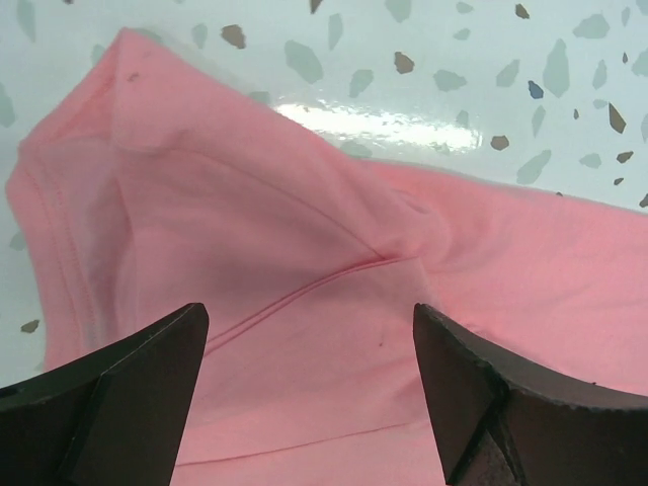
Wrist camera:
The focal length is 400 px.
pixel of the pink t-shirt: (253, 233)
